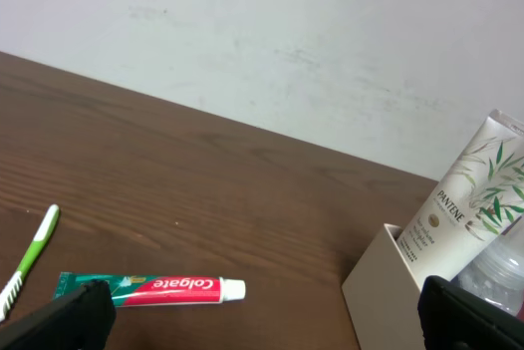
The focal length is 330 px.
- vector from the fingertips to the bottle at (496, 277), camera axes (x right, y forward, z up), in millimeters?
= (178, 143, -39)
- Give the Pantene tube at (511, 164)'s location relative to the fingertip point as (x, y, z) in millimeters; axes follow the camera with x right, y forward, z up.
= (167, 115, 44)
